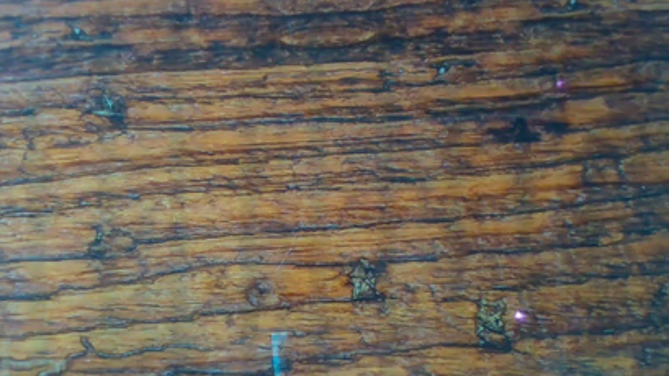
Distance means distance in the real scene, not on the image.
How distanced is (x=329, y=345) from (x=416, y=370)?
52 millimetres

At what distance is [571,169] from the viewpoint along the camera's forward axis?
43.1 cm

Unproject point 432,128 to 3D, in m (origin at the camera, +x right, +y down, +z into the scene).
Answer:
(0.057, -0.034, 0.429)

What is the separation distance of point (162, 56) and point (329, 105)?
99 millimetres

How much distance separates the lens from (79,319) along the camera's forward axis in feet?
1.37

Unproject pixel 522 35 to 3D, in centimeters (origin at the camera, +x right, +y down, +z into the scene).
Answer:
(10.9, -8.8, 43.4)

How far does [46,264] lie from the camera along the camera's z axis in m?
0.42

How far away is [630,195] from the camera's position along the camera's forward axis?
1.417 ft

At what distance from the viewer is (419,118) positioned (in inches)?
16.89

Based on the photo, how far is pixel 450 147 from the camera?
1.407 ft

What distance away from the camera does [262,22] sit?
42.9 cm

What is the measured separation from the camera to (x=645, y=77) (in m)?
0.44

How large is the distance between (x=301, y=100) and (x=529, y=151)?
0.14m

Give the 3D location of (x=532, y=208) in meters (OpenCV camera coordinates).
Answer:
(0.114, 0.012, 0.429)

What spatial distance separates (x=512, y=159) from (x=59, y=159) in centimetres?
26.0

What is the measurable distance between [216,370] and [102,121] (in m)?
0.16

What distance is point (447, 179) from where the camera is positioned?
0.43 m

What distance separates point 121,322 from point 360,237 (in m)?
0.14
